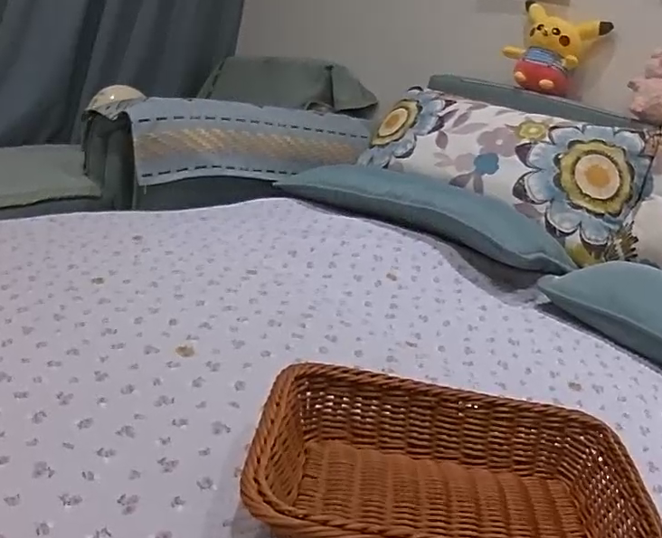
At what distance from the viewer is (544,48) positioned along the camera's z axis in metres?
1.326

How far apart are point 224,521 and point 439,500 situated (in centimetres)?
15.6

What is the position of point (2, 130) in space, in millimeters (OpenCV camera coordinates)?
(-1268, -633, 1923)

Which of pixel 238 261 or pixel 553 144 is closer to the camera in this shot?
pixel 238 261

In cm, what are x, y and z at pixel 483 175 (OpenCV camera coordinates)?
(32.7, -21.3, 117.8)

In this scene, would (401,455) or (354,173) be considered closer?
(401,455)

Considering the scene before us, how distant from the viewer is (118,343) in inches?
21.44

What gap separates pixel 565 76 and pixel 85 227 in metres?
1.196

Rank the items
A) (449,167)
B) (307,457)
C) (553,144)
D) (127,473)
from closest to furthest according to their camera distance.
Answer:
(127,473)
(307,457)
(553,144)
(449,167)

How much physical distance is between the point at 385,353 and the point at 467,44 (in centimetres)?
131.2

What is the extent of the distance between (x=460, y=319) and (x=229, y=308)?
33.5 cm

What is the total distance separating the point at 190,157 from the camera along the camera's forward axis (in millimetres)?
1199

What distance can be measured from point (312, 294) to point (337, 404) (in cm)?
33.6

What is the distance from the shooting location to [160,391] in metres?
0.474

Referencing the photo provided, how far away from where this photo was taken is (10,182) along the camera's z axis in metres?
1.303

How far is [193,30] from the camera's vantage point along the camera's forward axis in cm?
231.3

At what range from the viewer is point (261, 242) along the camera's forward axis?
3.161 feet

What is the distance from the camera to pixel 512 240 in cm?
89.8

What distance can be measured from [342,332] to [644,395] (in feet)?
1.376

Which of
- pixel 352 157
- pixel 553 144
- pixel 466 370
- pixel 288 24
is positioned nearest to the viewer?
pixel 466 370

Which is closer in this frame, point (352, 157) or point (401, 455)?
point (401, 455)

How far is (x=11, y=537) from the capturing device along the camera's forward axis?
10.54 inches

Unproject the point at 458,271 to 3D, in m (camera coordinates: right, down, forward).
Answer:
(0.220, -0.001, 0.953)
